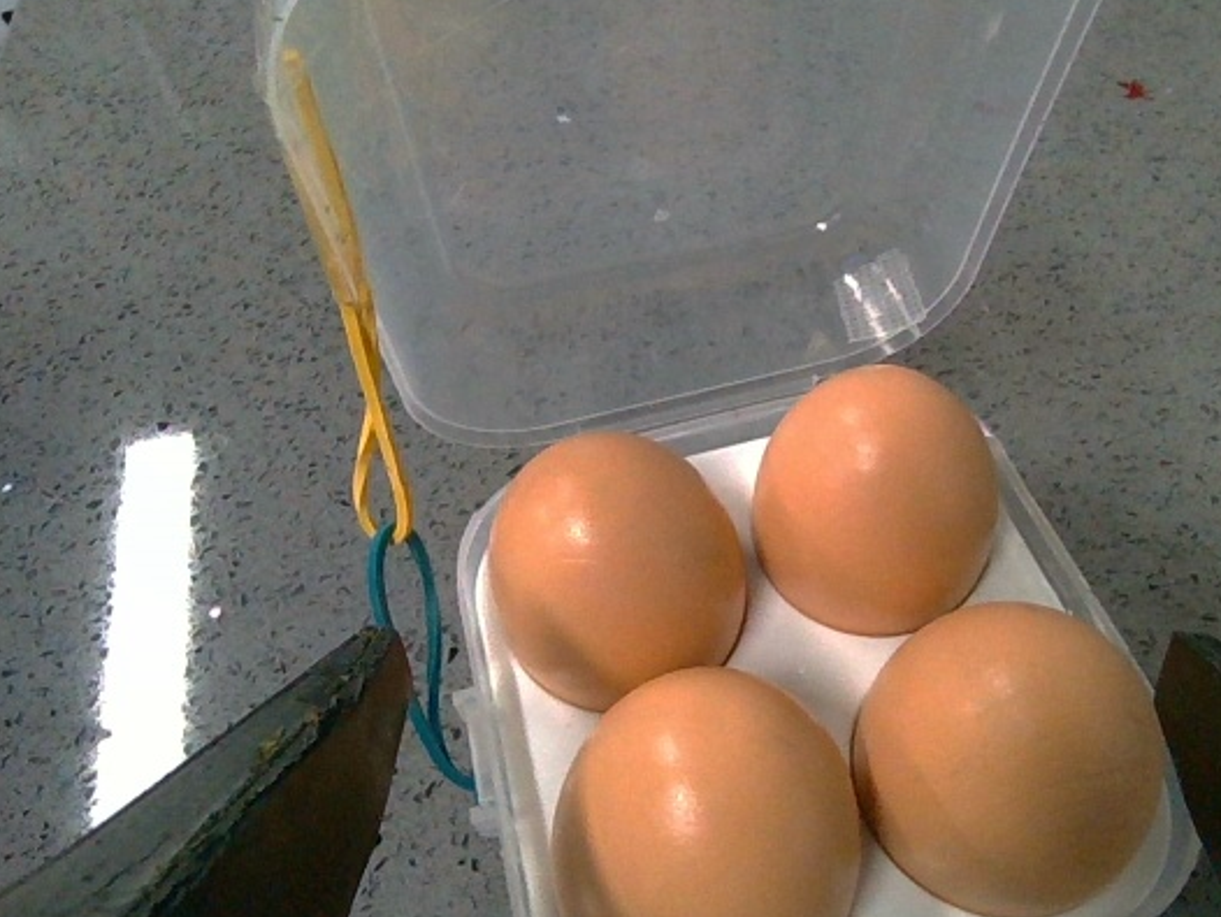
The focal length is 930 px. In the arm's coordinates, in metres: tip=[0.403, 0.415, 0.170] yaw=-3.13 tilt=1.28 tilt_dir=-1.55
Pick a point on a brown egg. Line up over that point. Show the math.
Brown egg: at (1008, 753)
Where the gripper would land: (756, 740)
Error right in the image ≈ 0.032 m
Error up in the image ≈ 0.000 m
Image right, in the arm's axes = (cos(yaw), sin(yaw)) = (cos(-3.13), sin(-3.13)) = (-1.000, -0.012)
Image up, in the arm's axes = (-sin(yaw), cos(yaw)) = (0.012, -1.000)
Move = error right × image right + error up × image up = 0.032 × (-1.000, -0.012) + 0.000 × (0.012, -1.000) = (-0.032, 0.000) m
Goal = tip + move = (0.403, 0.415) + (-0.032, 0.000) = (0.371, 0.415) m
Length of the move = √((-0.032)² + 0.000²) = 0.032 m
Lined up already (within 0.02 m)? 0.032 ≥ 0.02, so no
